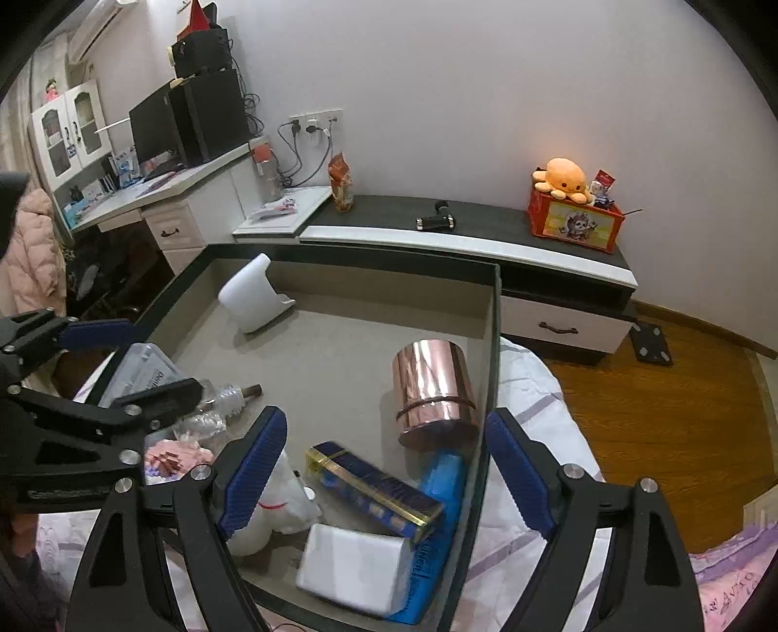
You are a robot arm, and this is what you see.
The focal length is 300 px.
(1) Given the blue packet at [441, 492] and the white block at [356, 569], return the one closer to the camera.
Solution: white block
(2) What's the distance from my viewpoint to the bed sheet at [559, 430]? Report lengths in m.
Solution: 0.168
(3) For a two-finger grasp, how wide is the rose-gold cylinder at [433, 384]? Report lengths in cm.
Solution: 4.1
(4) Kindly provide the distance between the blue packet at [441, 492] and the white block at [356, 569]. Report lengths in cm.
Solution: 6.0
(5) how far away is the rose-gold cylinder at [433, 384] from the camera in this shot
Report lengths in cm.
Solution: 15.4
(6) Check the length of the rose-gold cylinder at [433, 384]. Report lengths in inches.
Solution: 2.4
